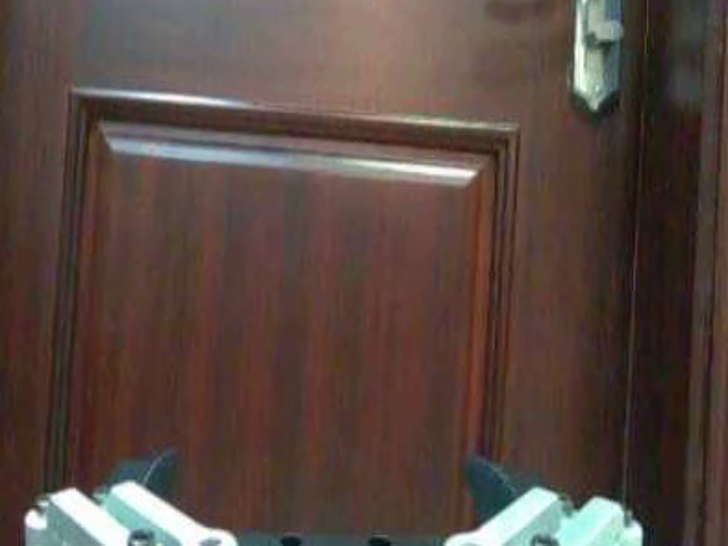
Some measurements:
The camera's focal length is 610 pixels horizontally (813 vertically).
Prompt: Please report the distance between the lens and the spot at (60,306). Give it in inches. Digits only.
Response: 22

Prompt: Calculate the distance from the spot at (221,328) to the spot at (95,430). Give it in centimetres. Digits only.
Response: 15

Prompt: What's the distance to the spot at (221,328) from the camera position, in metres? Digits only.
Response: 0.58

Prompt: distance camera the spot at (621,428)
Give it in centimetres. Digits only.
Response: 60

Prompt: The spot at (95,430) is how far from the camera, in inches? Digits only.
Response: 23

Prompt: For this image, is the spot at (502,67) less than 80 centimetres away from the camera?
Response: Yes.

